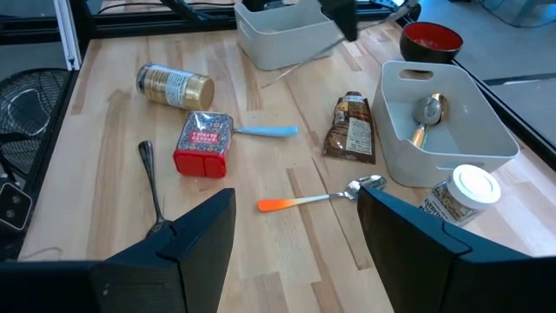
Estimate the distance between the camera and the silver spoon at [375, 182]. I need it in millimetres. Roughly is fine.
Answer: Depth: 367 mm.
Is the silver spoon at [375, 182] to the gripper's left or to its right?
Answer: The answer is right.
